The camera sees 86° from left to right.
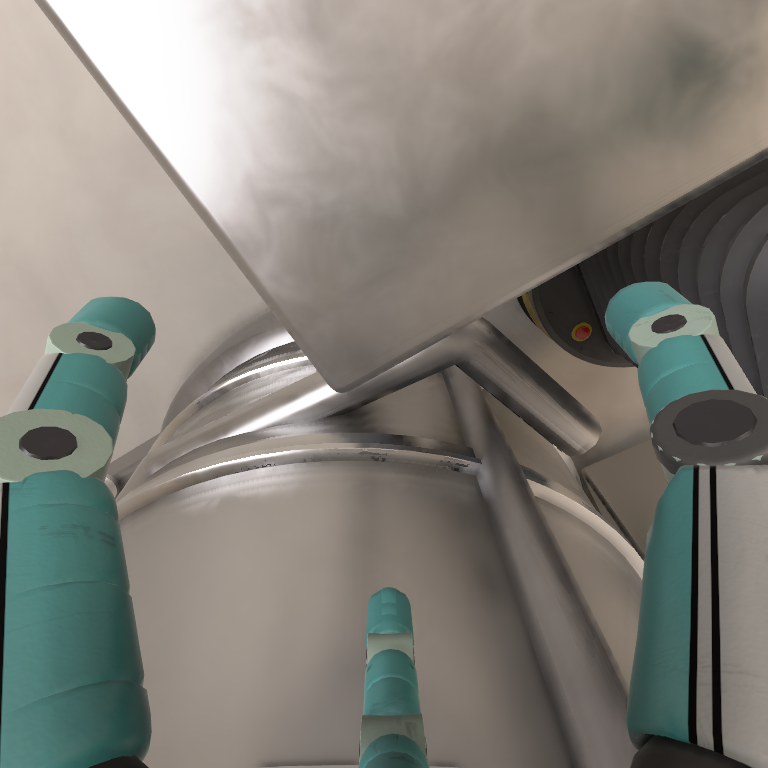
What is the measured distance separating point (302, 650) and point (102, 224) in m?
1.198

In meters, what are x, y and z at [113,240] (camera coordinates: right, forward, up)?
(-0.734, 1.110, 0.389)

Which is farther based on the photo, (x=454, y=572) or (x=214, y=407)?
(x=214, y=407)

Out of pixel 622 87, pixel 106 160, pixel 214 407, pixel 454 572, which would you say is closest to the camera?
pixel 622 87

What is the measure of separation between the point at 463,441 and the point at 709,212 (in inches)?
17.75

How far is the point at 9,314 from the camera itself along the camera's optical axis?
119.8 centimetres

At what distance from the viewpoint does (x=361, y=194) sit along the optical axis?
299 mm

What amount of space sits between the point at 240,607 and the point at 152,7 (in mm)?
470

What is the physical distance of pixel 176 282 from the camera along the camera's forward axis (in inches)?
45.86

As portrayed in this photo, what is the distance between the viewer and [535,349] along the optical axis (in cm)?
128.1

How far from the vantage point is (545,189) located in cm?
29.9

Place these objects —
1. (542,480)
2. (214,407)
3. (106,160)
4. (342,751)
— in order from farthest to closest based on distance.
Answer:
(106,160) → (214,407) → (542,480) → (342,751)

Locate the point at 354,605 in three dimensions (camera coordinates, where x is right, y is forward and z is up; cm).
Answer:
(-2.8, 39.3, -21.3)

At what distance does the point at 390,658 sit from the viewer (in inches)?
5.39

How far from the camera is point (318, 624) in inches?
14.79

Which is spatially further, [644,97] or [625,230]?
[625,230]

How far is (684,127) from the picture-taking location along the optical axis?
0.283m

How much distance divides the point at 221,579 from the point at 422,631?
214mm

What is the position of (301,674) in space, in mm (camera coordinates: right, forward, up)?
(-68, 338, -240)

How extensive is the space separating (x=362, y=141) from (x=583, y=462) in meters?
1.486

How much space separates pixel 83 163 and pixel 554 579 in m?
1.340

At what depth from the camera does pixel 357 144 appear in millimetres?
284

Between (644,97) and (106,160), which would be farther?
(106,160)
